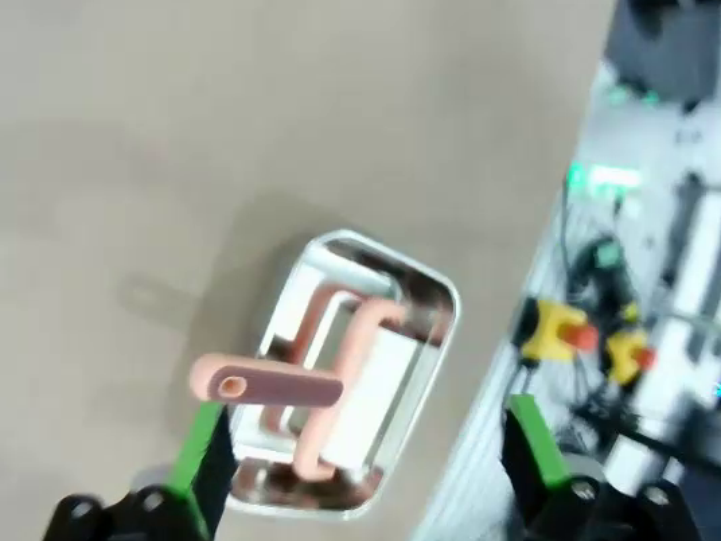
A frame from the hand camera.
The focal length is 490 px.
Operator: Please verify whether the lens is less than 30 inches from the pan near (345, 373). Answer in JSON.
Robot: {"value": true}
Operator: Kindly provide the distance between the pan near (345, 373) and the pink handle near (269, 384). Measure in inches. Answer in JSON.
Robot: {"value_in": 2.7}
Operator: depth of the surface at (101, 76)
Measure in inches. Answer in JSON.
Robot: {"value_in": 9.6}
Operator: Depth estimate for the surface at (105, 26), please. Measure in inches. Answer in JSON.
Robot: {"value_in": 9.4}
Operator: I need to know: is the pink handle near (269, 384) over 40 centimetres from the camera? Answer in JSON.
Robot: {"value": false}
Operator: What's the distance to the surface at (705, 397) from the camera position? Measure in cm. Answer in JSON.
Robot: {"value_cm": 103.7}
